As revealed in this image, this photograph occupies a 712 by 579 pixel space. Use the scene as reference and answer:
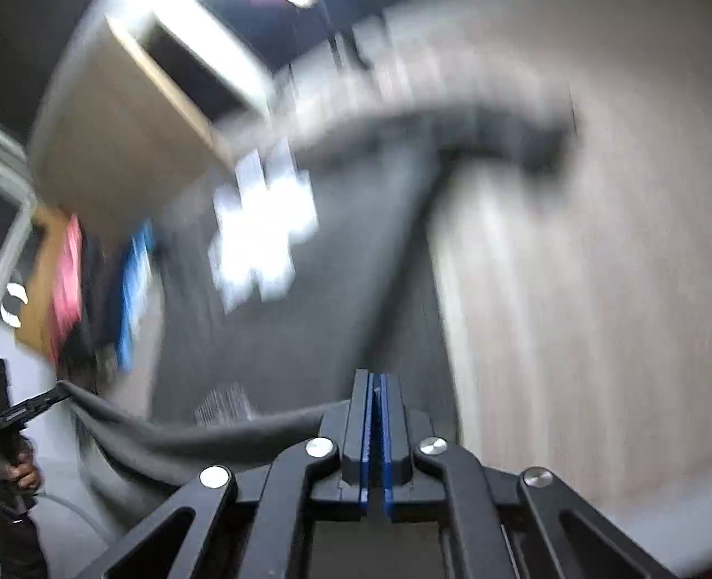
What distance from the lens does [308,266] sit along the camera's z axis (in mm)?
352

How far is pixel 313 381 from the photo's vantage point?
0.936 ft

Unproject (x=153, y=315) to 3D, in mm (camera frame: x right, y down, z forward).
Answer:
(-362, 45, 533)

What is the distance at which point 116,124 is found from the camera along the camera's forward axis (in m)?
0.498

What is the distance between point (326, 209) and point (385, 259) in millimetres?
116

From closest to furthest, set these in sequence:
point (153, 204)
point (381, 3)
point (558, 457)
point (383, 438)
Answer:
1. point (383, 438)
2. point (558, 457)
3. point (381, 3)
4. point (153, 204)

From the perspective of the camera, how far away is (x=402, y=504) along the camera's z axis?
0.065 metres

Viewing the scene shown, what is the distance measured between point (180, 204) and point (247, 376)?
49.1 cm

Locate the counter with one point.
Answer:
(626, 282)

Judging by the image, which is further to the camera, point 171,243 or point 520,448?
point 171,243

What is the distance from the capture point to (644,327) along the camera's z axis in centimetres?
17.3

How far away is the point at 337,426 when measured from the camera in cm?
8.8

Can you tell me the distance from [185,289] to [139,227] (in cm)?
38.8

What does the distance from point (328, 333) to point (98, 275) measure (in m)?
0.571

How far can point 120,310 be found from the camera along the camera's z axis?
1.891 feet

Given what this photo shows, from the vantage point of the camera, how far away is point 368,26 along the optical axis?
1.648ft

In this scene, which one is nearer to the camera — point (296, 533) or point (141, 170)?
point (296, 533)

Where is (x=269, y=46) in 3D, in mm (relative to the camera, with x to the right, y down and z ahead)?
(-175, -471, 527)
